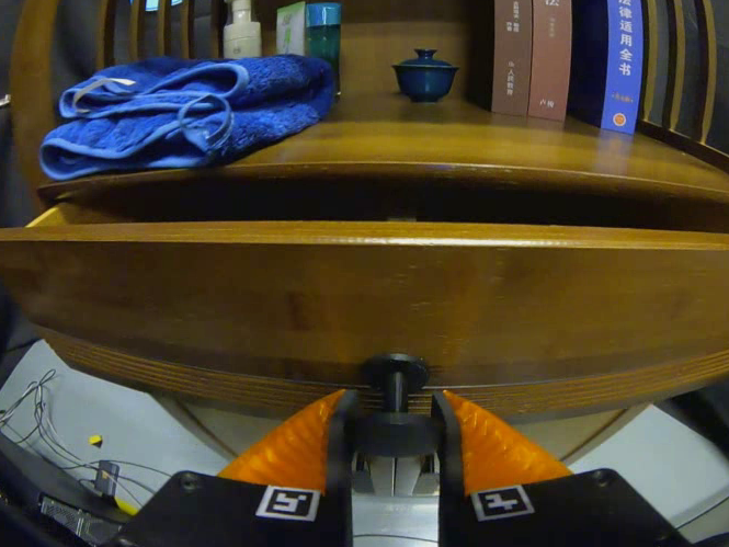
Tell me how far into the scene the dark blue lidded cup at [425, 76] sits, measured from the camera. No need to be exact. The camera sees the dark blue lidded cup at [425, 76] at a depth of 0.30 m.
Tell me how far into the scene the pale bottle at [242, 26] sits, measured from the camera. No need to be exact. The camera sees the pale bottle at [242, 26] at a depth of 0.29 m.
Tell me how far into the scene the pale floor at [148, 430] sits, measured from the camera. No need to be exact. The camera sees the pale floor at [148, 430] at a depth of 0.71 m.
Tell me how far into the scene the teal container at [325, 32] sits, measured from the camera. No need to be exact. The camera sees the teal container at [325, 32] at a depth of 0.29 m.
Tell me how far into the scene the countertop at [455, 143] sits, measured from the camera. No need to be exact. The camera sees the countertop at [455, 143] at a depth of 0.17 m.
